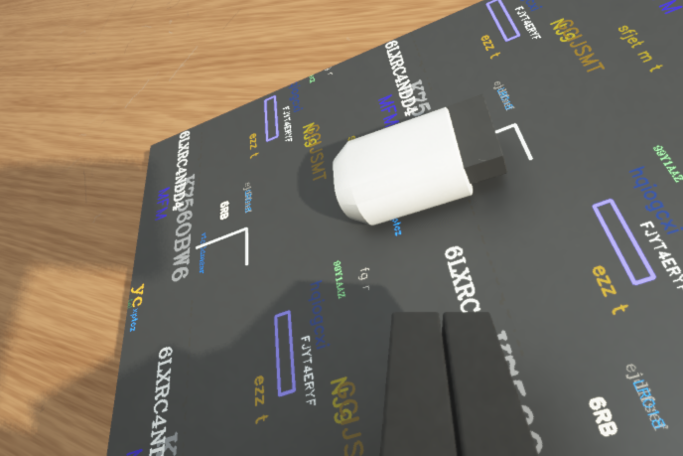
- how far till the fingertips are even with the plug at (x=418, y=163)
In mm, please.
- Looks like 45 mm.
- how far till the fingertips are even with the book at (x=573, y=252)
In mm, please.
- Looks like 26 mm.
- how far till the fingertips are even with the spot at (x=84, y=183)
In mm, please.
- Looks like 145 mm.
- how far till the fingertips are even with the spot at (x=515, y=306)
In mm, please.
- Looks like 18 mm.
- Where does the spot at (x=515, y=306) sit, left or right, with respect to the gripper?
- right
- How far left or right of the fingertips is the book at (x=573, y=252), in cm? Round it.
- Roughly 4 cm right.
